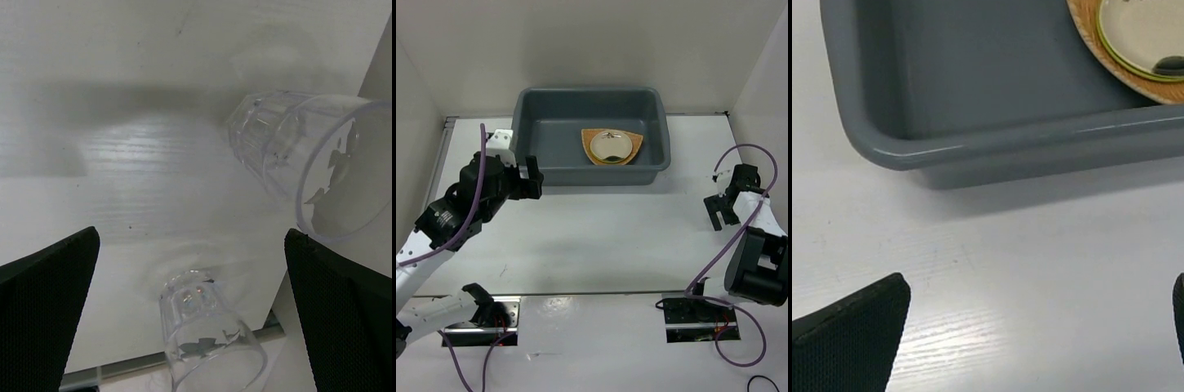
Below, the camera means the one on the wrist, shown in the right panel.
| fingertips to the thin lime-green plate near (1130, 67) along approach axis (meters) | 0.38 |
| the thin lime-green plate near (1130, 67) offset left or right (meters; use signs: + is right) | 0.09 |
